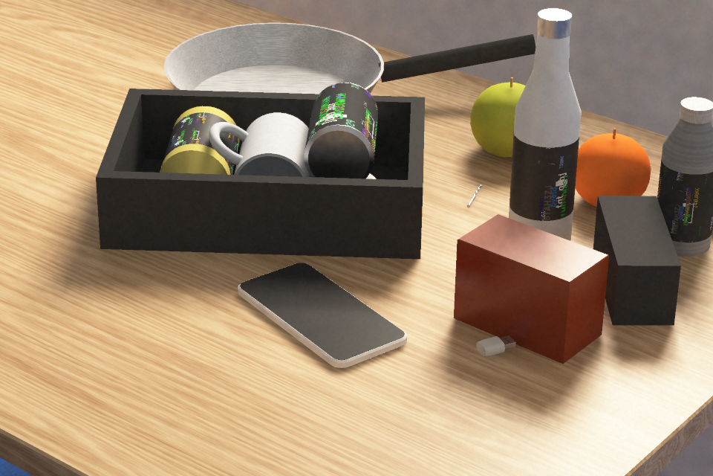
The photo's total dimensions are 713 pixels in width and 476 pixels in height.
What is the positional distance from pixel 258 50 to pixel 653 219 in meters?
0.61

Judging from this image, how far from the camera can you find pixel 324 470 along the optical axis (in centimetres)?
136.7

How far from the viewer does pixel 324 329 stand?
1.53 metres

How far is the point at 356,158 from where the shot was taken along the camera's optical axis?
1.67 meters

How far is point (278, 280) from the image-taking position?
1605 millimetres

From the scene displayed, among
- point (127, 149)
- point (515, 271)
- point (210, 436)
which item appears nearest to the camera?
point (210, 436)

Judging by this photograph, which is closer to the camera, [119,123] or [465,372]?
[465,372]

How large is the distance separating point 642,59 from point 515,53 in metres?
0.27

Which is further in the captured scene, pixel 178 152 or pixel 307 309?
pixel 178 152

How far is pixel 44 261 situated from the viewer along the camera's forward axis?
5.399ft

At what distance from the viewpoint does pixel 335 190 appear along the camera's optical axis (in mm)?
1627

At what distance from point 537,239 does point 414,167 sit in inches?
6.99

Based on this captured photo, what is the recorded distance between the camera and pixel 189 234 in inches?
65.20

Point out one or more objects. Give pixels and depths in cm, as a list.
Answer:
- box [530, 287]: 149.4 cm
- block [637, 260]: 153.8 cm

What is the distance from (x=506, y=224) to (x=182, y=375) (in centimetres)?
31.2

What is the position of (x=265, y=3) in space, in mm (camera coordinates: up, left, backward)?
(329, 128, -2502)

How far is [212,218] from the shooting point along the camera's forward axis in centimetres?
164.7

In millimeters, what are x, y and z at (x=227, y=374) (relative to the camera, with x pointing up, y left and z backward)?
(-114, 107, -1483)
